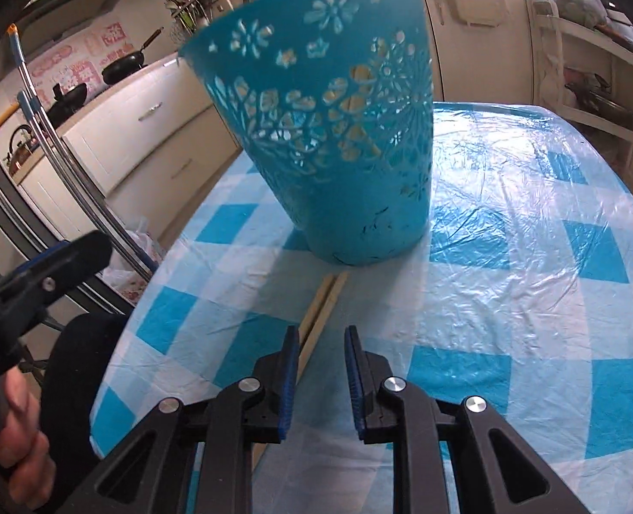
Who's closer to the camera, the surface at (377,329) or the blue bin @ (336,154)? blue bin @ (336,154)
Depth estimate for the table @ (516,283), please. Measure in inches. 4.9
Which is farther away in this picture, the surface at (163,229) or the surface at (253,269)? surface at (163,229)
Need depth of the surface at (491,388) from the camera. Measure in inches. 3.8
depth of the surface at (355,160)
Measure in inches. 4.4
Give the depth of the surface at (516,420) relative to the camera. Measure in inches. 3.1
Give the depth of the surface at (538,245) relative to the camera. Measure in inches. 5.3
